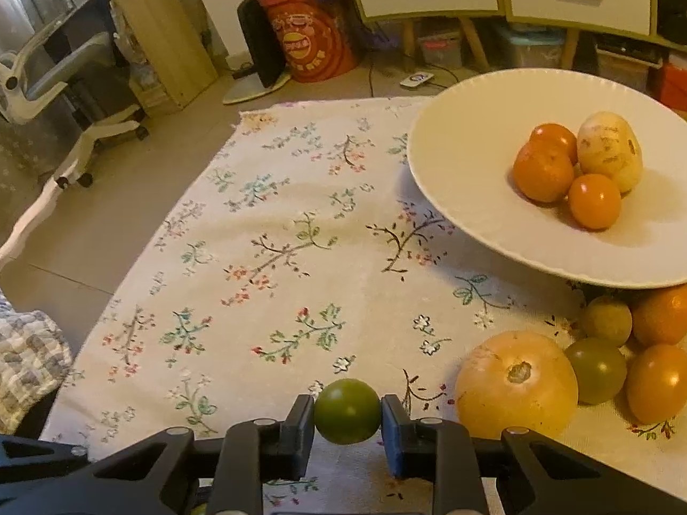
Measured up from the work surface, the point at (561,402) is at 3.5 cm.
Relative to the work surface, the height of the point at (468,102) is 3.5 cm.
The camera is 17.9 cm above the work surface.
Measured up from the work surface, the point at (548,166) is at 3.5 cm.
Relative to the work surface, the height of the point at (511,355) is 4.0 cm.
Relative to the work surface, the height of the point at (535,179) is 2.7 cm.
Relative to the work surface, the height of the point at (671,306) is 3.3 cm.
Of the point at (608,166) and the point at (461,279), the point at (461,279) is lower.
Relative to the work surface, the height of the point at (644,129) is 3.1 cm.
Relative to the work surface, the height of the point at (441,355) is 0.0 cm.
